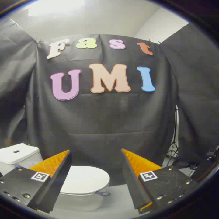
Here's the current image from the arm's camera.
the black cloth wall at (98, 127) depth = 85 centimeters
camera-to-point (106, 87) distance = 87 centimeters
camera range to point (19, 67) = 57 centimeters
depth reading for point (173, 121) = 95 centimeters
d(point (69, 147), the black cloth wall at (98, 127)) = 34 centimeters
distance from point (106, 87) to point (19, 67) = 90 centimeters
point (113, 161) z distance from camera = 81 centimeters
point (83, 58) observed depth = 87 centimeters
